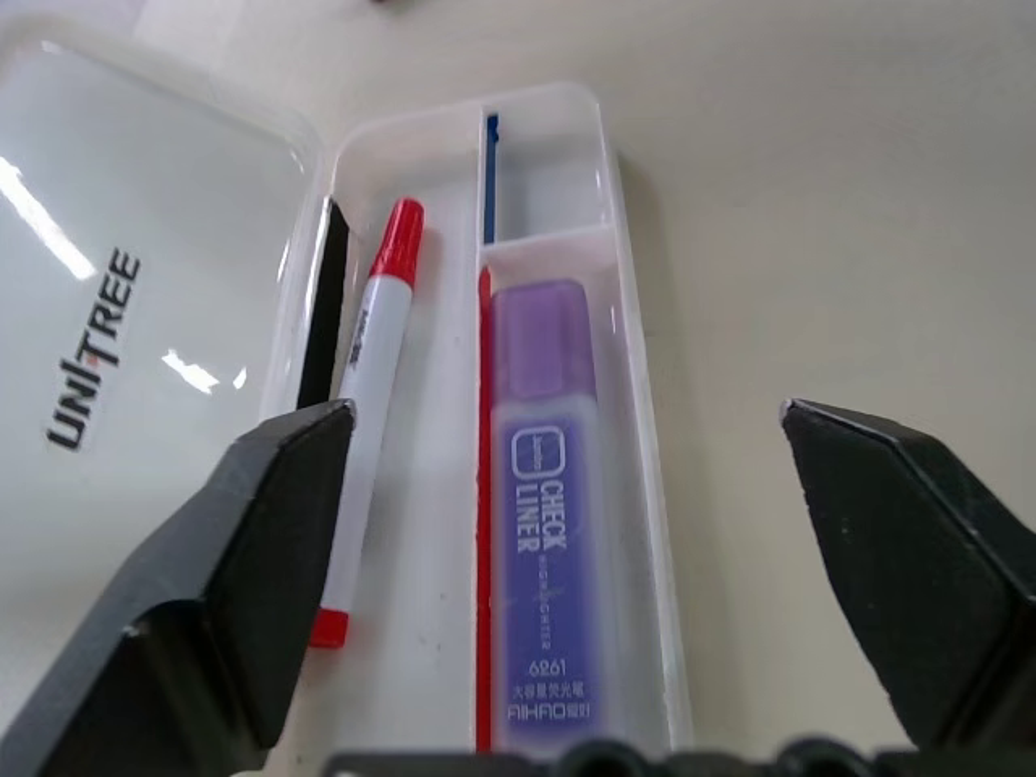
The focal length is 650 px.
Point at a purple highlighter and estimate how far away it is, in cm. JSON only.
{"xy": [552, 640], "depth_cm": 12.5}
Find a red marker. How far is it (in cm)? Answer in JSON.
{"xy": [368, 376], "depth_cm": 16.8}
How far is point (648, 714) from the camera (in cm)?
12.7
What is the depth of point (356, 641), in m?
0.147
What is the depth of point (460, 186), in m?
0.207
